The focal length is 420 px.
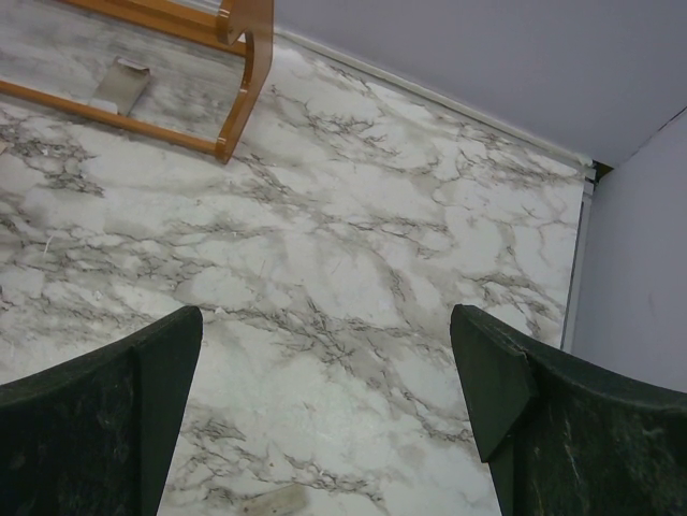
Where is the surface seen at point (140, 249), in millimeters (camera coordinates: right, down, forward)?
(-223, -11, 456)

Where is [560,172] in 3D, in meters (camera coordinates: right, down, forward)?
(0.311, -0.126, 0.606)

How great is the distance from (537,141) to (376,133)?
24.7 centimetres

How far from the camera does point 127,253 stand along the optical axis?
0.45m

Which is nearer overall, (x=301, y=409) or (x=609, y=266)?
(x=301, y=409)

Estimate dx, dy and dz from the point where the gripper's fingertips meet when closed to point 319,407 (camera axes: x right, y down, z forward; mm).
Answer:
(-19, 130, 273)

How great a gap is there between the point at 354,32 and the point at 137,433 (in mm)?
620

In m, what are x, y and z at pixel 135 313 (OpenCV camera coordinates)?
(-0.214, 0.054, 0.429)

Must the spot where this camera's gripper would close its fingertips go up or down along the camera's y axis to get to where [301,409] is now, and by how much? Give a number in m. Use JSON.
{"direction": "down", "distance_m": 0.130}

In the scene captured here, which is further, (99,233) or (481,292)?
(481,292)

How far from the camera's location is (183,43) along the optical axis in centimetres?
58.1

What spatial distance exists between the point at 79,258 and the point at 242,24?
293 mm

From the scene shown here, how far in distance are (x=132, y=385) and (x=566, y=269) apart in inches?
21.81

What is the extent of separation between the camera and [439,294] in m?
0.49

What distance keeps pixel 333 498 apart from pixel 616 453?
38.6 centimetres

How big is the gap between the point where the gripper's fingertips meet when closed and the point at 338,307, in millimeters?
320

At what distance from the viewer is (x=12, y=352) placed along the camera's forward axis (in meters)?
0.40

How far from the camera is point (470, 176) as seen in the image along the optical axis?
574 mm

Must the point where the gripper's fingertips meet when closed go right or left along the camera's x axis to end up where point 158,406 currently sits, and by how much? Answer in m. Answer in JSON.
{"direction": "left", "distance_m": 0.043}

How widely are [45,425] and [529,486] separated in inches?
3.71

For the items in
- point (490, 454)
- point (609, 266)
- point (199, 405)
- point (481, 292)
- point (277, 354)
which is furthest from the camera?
point (609, 266)

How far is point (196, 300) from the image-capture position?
0.45m

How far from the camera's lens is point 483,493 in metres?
0.42

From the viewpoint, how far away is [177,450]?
15.21 inches

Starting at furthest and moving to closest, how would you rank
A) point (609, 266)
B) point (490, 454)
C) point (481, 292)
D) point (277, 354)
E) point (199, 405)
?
point (609, 266)
point (481, 292)
point (277, 354)
point (199, 405)
point (490, 454)

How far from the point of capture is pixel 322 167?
539mm
